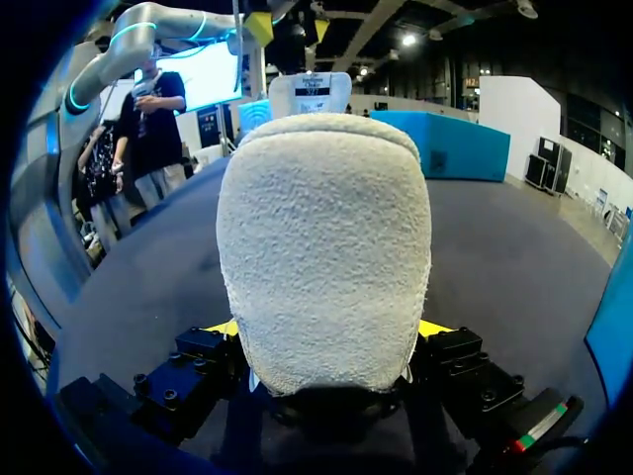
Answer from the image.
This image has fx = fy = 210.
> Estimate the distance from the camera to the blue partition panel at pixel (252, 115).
256.7 cm
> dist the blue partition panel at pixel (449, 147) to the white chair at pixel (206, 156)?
452.7 cm
